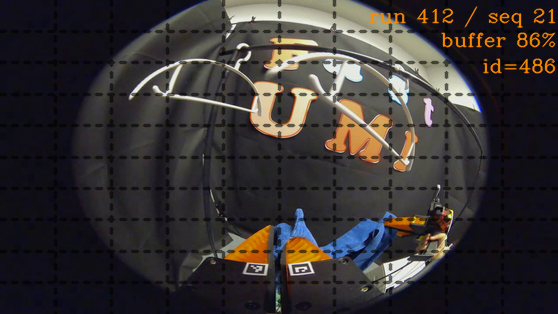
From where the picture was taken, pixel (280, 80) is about 58.1 centimetres away.
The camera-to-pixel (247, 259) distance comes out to 7.5 centimetres.
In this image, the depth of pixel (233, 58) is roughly 22.5 centimetres.
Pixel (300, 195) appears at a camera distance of 77.2 centimetres.
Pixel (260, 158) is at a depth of 74.6 centimetres.
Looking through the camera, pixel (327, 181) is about 71.3 centimetres away.
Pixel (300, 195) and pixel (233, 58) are 77.6 centimetres apart.
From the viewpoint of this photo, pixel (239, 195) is 87.6 centimetres away.
